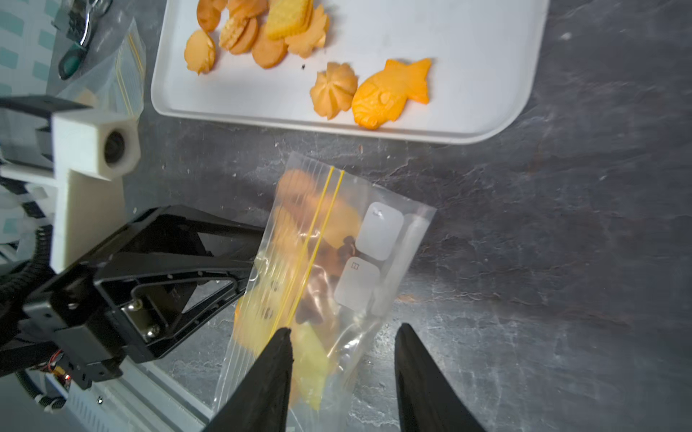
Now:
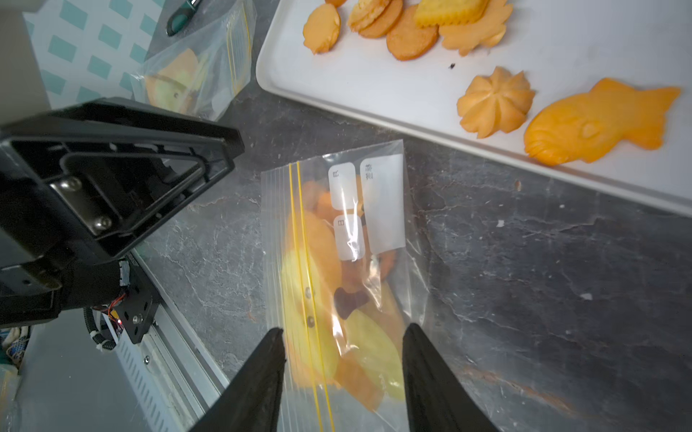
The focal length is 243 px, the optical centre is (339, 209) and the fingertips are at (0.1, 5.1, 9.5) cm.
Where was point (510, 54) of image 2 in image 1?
[337, 51]
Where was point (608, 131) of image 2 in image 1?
[395, 96]
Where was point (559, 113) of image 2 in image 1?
[364, 89]
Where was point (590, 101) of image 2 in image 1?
[380, 77]
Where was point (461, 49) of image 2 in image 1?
[300, 53]
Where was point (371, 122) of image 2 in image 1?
[255, 124]
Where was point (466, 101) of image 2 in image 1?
[313, 93]
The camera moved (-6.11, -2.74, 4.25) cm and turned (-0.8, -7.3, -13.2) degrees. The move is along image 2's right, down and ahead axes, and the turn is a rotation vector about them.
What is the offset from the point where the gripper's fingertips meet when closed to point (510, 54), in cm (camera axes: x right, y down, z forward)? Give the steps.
Match in image 1: (337, 51)
Lens distortion: small
Corrected for the turn = (337, 51) rotated by (0.8, 7.3, 13.2) degrees = (406, 51)
Parallax in x = 406 - 510 = -104 px
Pixels from centre = 406 - 339 = 67 px
Depth = (focal length · move right - pixels from centre · move ahead) / parallax = (243 · (-6.11) - 67 · 4.25) / (-104) = (-1484.73 - 284.75) / (-104) = -1769.48 / (-104) = 17.0 cm
Right of the camera ≈ 12.0 cm
Down from the camera ≈ -10.2 cm
From the fingertips = (right, down, depth) - fingertips = (12.0, -10.2, 17.0) - (0.1, 5.1, 9.5) = (11.9, -15.3, 7.5) cm
Would closing now pinch that exact spot? no
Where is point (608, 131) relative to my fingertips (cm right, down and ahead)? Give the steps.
Match in image 1: (395, 96)
Lens distortion: small
Corrected for the turn = (395, 96) rotated by (0.8, 7.3, 13.2) degrees = (456, 107)
Parallax in x = 456 - 608 = -152 px
Pixels from centre = 456 - 339 = 117 px
Depth = (focal length · move right - pixels from centre · move ahead) / parallax = (243 · (-6.11) - 117 · 4.25) / (-152) = (-1484.73 - 497.25) / (-152) = -1981.98 / (-152) = 13.0 cm
Right of the camera ≈ 14.5 cm
Down from the camera ≈ -3.9 cm
From the fingertips = (right, down, depth) - fingertips = (14.5, -3.9, 13.0) - (0.1, 5.1, 9.5) = (14.4, -9.0, 3.5) cm
Would closing now pinch that exact spot? no
